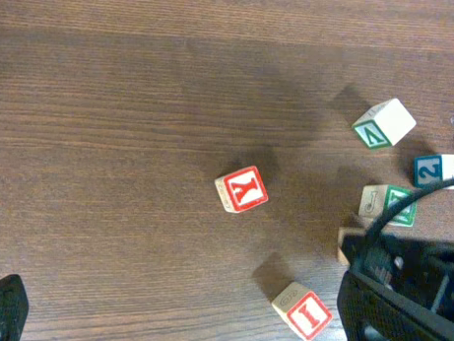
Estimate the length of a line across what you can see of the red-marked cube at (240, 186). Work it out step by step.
Real span ≈ 3.1 cm
Edges: (235, 172), (249, 209)
Span in pixels = √((249 - 235)² + (209 - 172)²) = 40 px
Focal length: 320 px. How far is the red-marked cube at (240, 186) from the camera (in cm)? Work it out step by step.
Depth = focal length · real span / span in pixels = 320 · 3.1 / 40 = 24.8 cm
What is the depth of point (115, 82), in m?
0.280
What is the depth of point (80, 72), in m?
0.277
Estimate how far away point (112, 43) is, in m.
0.282
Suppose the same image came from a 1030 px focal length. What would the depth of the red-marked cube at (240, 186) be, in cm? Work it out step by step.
Depth = focal length · real span / span in pixels = 1030 · 3.1 / 40 = 79.8 cm
